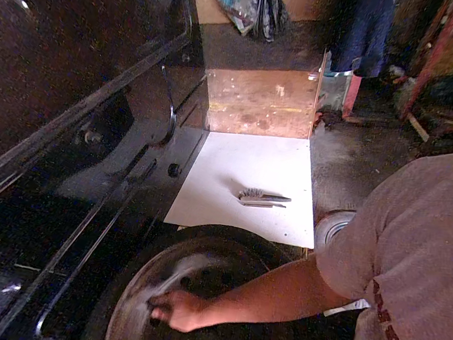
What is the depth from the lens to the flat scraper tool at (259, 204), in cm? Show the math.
Opposite edges: (240, 204), (285, 206)
Actual size across the view ≈ 18.1 cm
Apparent size = √((285 − 240)² + (206 − 204)²) = 45 px
Focal length ≈ 220 px
Distance = focal length × actual size ÷ apparent size = 220 × 18.1 ÷ 45 = 88.5 cm
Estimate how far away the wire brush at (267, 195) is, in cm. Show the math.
Opposite edges: (237, 196), (290, 198)
Actual size across the view ≈ 21.8 cm
Apparent size = √((290 − 237)² + (198 − 196)²) = 53 px
Distance = focal length × actual size ÷ apparent size = 220 × 21.8 ÷ 53 = 90.5 cm
